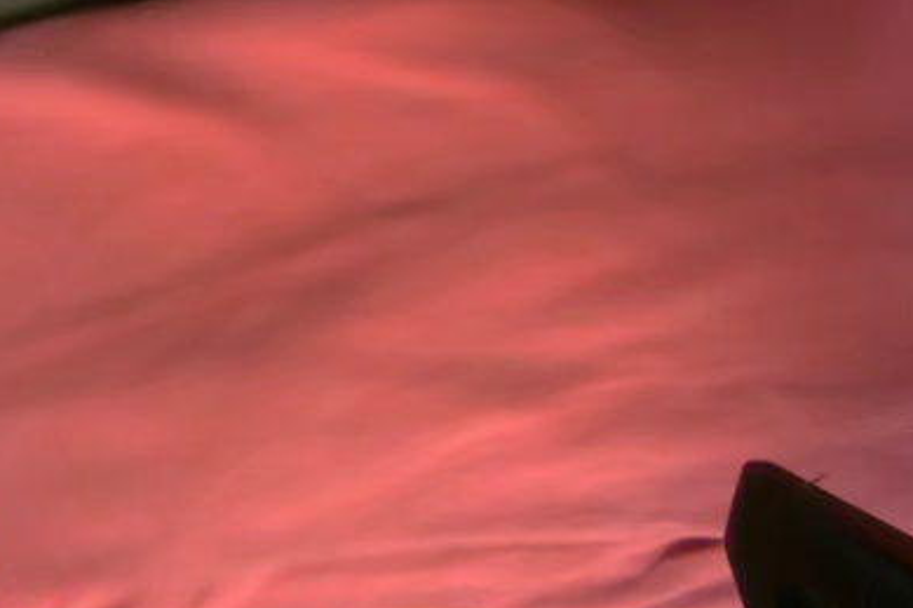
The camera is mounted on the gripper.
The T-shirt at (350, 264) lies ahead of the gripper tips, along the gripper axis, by 9.2 cm.
